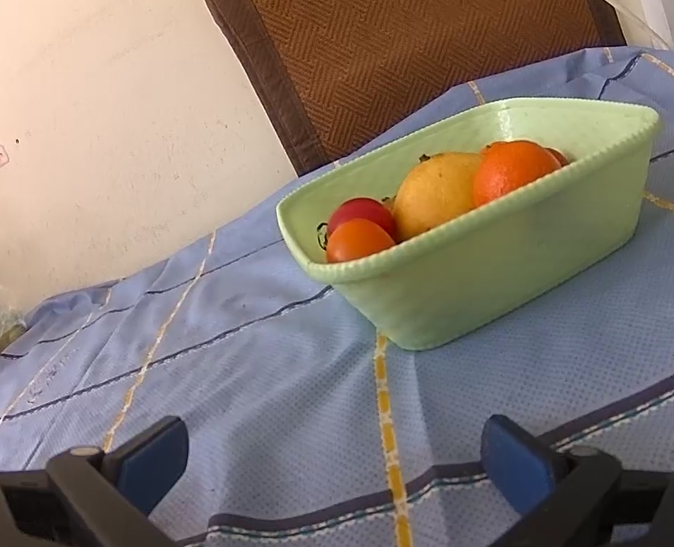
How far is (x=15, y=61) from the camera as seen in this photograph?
483 millimetres

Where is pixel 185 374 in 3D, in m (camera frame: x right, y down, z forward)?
(-0.086, 0.057, 0.288)

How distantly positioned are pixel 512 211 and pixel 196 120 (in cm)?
42.9

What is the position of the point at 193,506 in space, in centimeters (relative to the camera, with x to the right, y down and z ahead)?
(-5.5, 8.9, 18.3)

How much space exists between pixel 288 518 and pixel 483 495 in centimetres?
6.5

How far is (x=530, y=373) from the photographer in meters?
0.17

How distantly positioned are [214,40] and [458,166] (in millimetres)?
372

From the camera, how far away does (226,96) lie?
1.687ft

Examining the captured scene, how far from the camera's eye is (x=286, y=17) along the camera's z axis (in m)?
0.46

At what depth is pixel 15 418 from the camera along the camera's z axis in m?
0.34

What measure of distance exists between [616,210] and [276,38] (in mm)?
379

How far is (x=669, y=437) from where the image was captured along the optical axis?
123 millimetres

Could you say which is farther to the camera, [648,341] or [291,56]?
[291,56]

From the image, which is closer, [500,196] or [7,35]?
[500,196]

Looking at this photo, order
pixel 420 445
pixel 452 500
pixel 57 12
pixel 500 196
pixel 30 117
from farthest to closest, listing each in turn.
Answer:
pixel 30 117, pixel 57 12, pixel 500 196, pixel 420 445, pixel 452 500

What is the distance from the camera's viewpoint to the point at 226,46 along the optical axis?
0.49 metres

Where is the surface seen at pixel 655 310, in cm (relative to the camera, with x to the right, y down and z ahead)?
(11.8, 1.2, 17.0)

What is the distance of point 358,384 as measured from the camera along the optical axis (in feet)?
0.69

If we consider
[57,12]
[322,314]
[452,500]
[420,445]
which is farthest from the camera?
[57,12]

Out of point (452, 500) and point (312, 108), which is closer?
point (452, 500)

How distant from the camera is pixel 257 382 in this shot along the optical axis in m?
0.25

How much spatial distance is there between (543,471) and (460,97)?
1.502 feet

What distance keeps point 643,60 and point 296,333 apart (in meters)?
0.39
